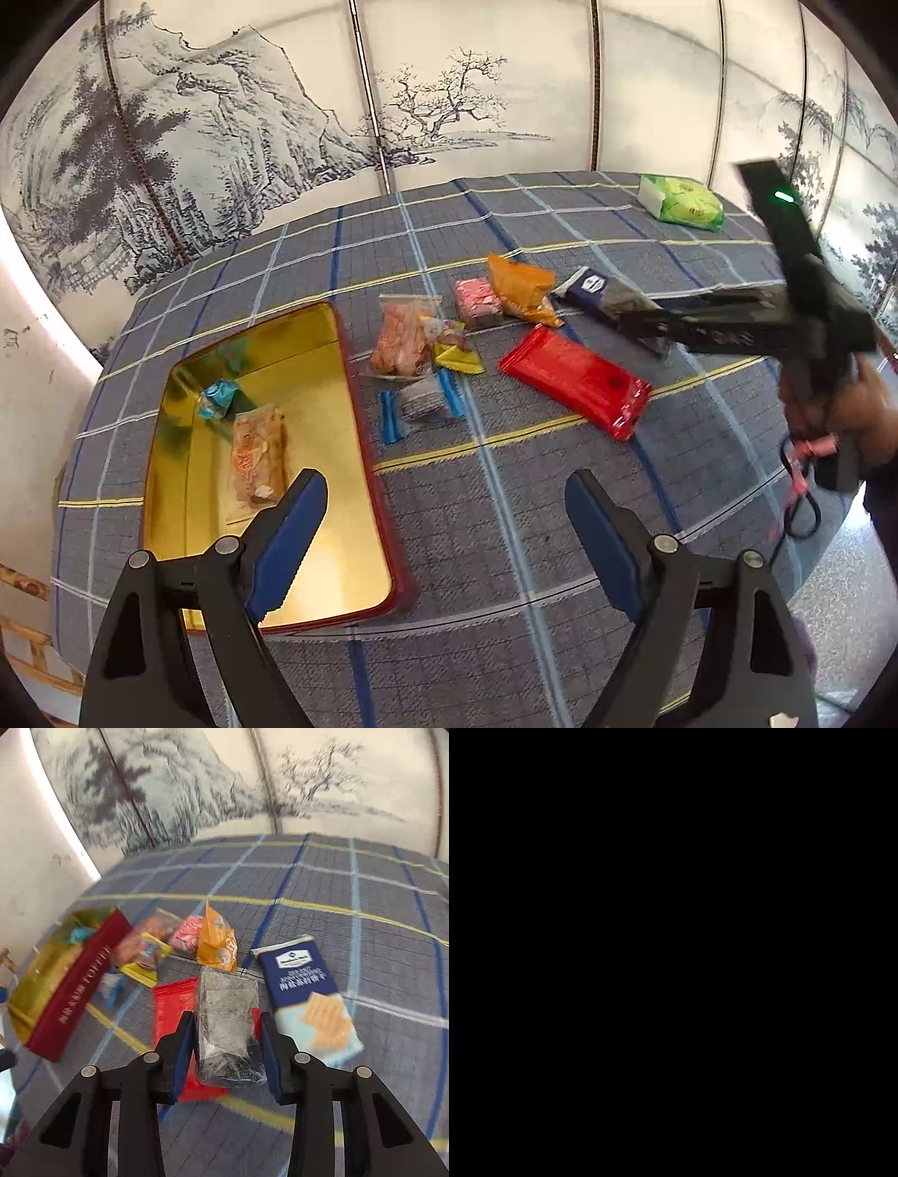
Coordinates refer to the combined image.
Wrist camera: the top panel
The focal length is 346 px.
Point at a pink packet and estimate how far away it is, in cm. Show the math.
Location: (477, 300)
Edge pixels: (457, 307), (497, 298)
Apparent span = sqrt((497 - 457)^2 + (307 - 298)^2) = 41 px
Real span ≈ 3.6 cm
Distance = focal length * real span / apparent span = 346 * 3.6 / 41 = 30.4 cm
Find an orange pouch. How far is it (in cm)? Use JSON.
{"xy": [520, 288], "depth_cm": 27.9}
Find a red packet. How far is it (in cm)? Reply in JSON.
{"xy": [572, 374], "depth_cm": 24.5}
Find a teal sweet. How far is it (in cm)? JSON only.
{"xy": [217, 395], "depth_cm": 25.1}
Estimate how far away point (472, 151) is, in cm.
62.5
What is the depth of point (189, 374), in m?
0.26
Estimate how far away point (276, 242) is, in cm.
48.5
